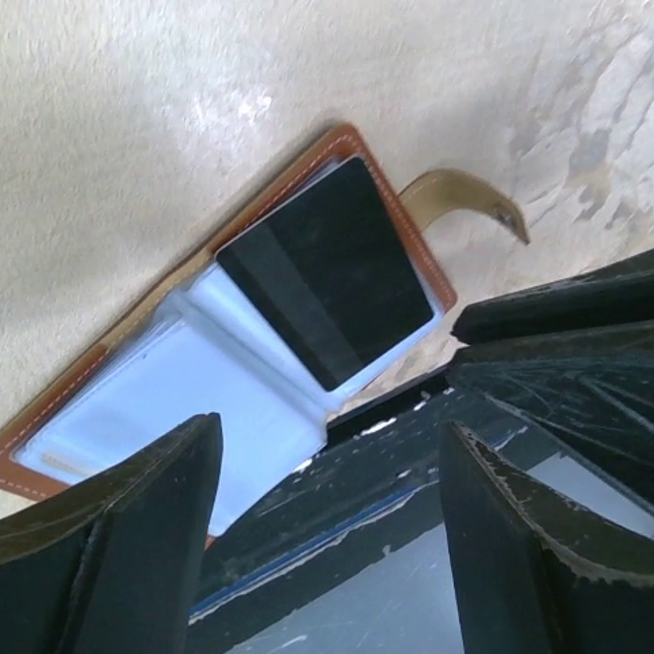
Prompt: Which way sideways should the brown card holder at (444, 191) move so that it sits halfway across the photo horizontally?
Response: Left

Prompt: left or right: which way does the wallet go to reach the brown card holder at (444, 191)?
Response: Right

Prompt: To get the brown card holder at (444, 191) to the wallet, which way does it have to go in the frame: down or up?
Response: Down

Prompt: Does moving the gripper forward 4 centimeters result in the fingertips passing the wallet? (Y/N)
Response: N

